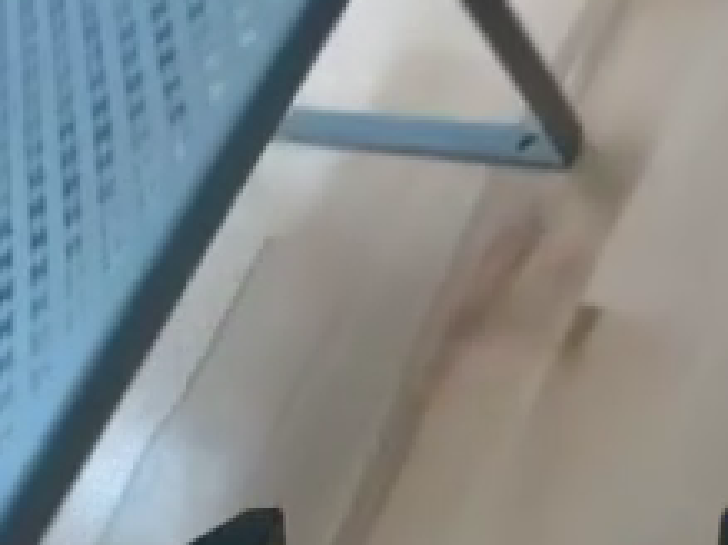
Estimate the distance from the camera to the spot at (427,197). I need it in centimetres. 40 cm
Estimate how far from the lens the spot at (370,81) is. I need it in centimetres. 45 cm
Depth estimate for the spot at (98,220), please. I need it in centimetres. 26 cm
